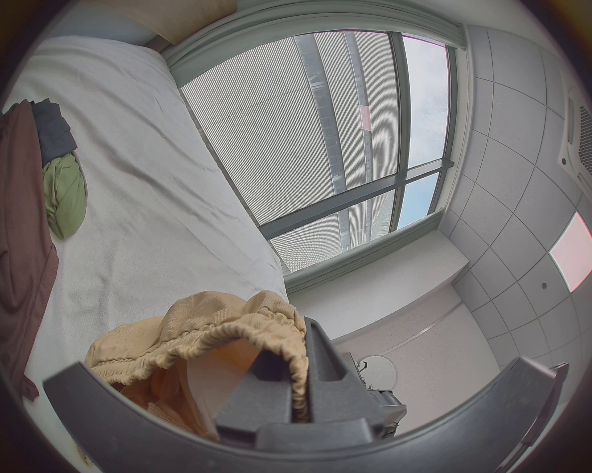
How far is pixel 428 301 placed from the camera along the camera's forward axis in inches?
85.00

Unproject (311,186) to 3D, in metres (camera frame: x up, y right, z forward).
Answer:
(0.461, 0.144, 1.441)

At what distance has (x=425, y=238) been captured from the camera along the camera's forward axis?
2204 millimetres

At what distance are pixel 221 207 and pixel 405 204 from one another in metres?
2.225

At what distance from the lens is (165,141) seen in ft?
1.397

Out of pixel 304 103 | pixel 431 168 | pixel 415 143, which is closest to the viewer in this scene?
pixel 304 103

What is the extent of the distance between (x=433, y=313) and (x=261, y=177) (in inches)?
128.34

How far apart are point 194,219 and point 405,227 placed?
240.3cm

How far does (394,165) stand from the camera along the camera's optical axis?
1.505 m

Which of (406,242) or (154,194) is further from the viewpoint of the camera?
(406,242)

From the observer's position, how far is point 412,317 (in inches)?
83.33

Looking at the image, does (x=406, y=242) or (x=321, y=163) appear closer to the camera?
(x=321, y=163)

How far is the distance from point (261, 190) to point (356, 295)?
1.771 m

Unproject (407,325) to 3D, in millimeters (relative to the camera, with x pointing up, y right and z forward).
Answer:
(-1453, 1829, 2073)

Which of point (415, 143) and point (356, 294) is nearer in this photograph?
point (415, 143)

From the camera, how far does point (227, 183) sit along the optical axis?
101.6 cm

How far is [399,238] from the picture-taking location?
204.3 cm

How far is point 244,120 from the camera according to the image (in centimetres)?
91.9

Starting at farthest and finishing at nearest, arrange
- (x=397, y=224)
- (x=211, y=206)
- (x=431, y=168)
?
(x=397, y=224)
(x=431, y=168)
(x=211, y=206)

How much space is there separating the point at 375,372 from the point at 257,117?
336.0 cm

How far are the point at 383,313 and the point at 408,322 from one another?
0.917 meters

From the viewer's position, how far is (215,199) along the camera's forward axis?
748 millimetres

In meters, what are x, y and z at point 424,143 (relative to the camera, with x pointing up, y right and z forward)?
(1.064, 1.477, 1.358)
